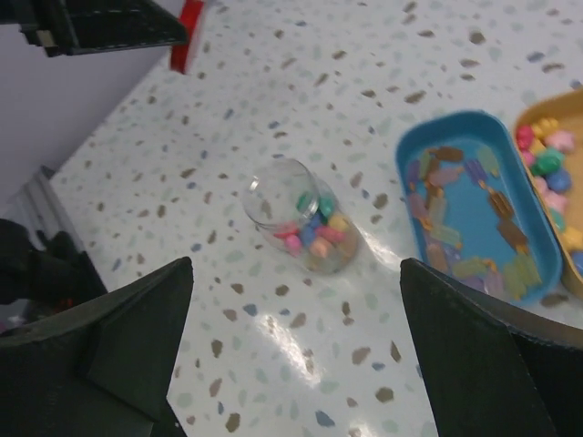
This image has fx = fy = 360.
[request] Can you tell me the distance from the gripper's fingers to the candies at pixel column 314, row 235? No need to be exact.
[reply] 20 cm
